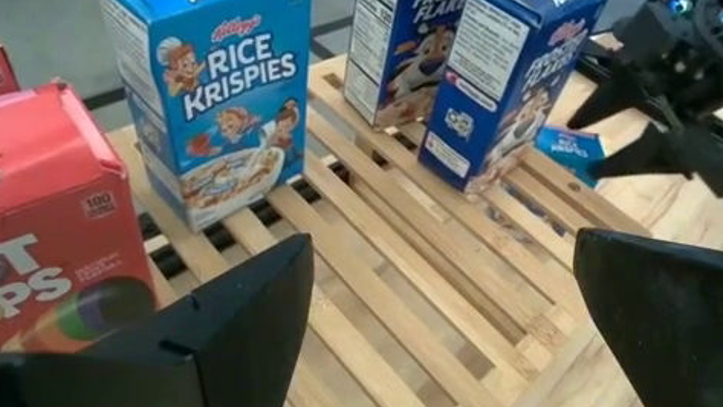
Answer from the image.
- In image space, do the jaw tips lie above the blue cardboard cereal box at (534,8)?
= No.
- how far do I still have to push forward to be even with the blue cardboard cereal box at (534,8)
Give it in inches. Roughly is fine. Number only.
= 5
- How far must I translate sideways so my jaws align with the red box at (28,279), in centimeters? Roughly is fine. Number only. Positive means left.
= 10
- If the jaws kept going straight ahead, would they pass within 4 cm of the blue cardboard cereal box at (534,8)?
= No.
